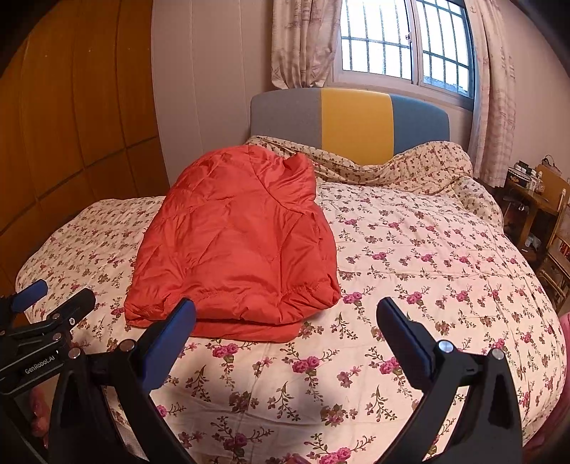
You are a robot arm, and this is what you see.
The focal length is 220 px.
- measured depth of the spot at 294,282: 25 cm
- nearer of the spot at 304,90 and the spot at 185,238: The spot at 185,238
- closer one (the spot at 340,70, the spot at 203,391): The spot at 203,391
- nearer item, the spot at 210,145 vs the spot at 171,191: The spot at 171,191
